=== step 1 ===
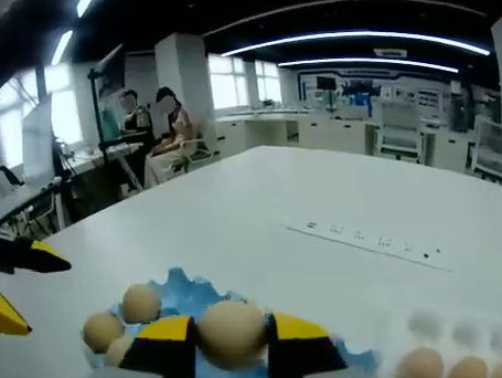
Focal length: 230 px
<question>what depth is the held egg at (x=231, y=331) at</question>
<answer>I'd say 9.4 cm.</answer>
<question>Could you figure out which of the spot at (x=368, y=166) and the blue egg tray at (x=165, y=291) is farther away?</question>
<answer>I'd go with the spot at (x=368, y=166).</answer>
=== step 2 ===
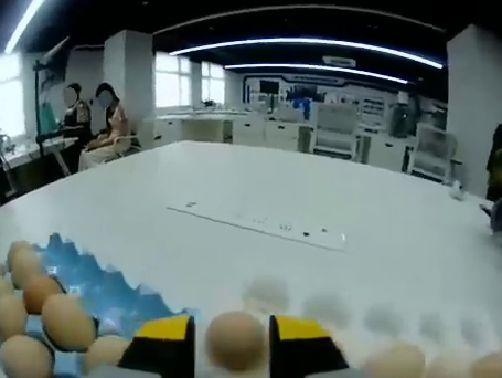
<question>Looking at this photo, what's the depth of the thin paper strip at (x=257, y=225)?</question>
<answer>The thin paper strip at (x=257, y=225) sits about 33.4 cm away.</answer>
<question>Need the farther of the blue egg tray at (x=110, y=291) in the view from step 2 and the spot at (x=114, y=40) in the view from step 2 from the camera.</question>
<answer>The spot at (x=114, y=40) in the view from step 2 sits farther back.</answer>
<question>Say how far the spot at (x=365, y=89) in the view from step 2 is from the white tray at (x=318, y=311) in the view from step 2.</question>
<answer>About 664.6 cm.</answer>
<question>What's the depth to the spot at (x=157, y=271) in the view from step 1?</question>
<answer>29.0 cm.</answer>
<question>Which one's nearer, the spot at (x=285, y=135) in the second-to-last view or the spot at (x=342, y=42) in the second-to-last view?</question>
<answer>It's the spot at (x=285, y=135) in the second-to-last view.</answer>
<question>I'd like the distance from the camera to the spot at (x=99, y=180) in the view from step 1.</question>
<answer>About 173.9 cm from the camera.</answer>
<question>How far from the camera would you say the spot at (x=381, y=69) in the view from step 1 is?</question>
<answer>Around 502.3 cm.</answer>
